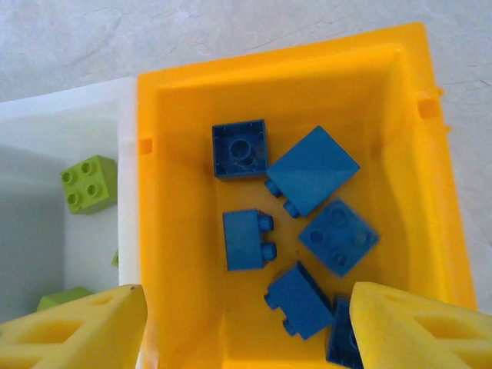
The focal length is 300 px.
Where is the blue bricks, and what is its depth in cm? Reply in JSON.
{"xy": [311, 169], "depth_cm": 15.8}
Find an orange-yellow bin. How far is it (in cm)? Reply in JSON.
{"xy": [430, 200], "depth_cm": 10.6}
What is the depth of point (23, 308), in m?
0.191
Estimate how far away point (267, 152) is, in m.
0.174
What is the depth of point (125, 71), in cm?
23.2
